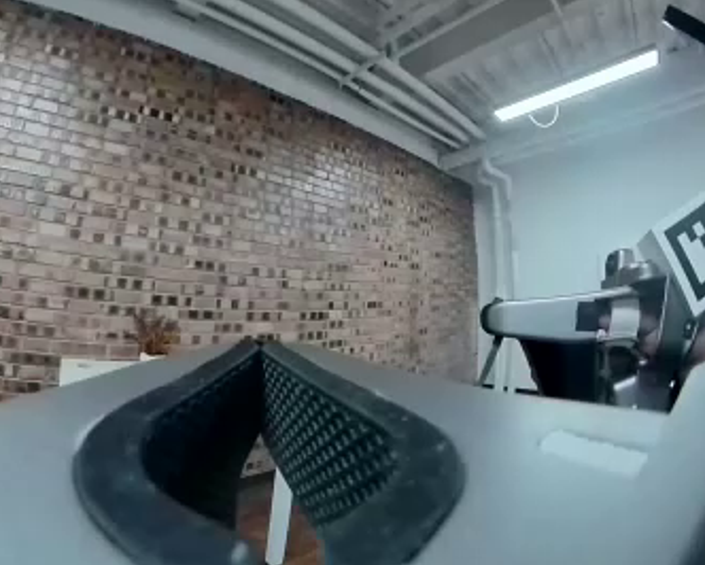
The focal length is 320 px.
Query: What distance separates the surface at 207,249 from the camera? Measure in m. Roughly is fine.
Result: 1.4
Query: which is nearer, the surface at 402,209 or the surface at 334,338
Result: surface at 334,338
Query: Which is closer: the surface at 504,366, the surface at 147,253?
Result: surface at 147,253
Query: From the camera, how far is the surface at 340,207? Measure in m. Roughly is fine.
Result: 2.1
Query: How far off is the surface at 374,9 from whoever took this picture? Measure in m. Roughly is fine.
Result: 1.7
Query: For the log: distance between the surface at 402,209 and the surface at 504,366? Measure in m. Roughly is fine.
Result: 1.9
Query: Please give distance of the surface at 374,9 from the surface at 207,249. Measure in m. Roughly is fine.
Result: 1.9
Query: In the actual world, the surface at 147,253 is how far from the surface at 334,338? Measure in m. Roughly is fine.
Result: 1.3
